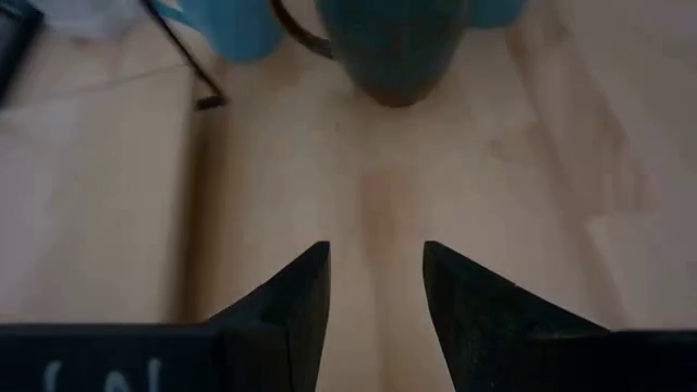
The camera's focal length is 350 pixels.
How do point <501, 296> and point <153, 289> compare, which is closer to the camera?

point <501, 296>

How do point <220, 215> and point <415, 342> compare, which is closer to the camera?

point <415, 342>

How do point <114, 141> and point <596, 243> compare, which is closer to the camera?

point <596, 243>

What's the camera's distance to point <651, 169> in inches?

9.1 inches

Measure point <501, 296> to point <651, 169>, straight line. Give it in inches.

9.3 inches

Taking depth into account, what's the distance between point <596, 243> and point <415, 342> in inches?

5.0 inches

